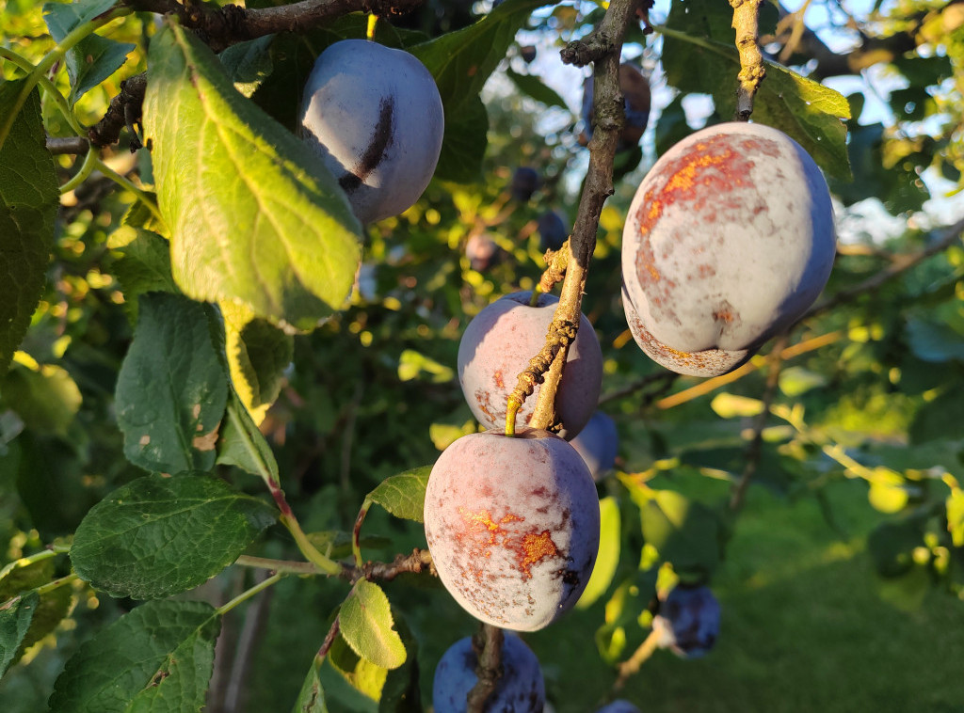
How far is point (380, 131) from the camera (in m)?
0.155
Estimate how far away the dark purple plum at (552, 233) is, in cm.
58.1
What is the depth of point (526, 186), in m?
0.604
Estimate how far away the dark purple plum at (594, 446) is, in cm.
29.7
